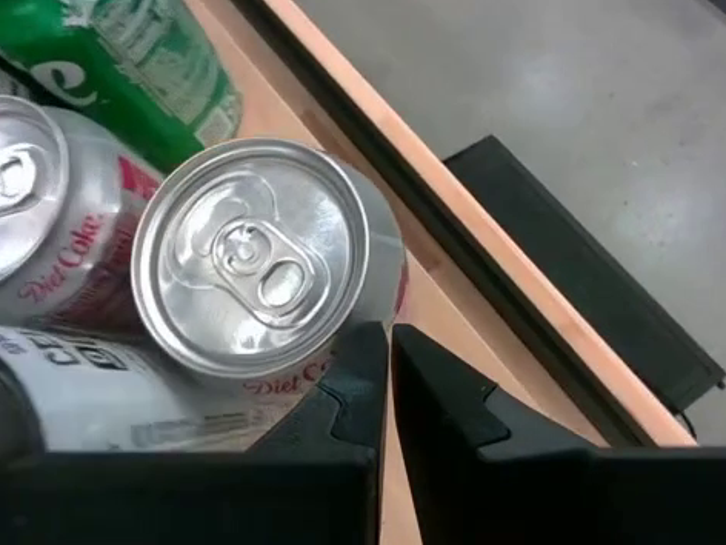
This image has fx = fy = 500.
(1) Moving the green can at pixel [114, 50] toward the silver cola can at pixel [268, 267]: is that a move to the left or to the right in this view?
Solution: Right
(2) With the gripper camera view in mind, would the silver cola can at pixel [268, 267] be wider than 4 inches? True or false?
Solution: False
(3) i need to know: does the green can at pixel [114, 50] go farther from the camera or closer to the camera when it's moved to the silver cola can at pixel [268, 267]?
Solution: Closer
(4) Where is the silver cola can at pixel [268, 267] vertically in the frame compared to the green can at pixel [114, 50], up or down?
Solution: Down
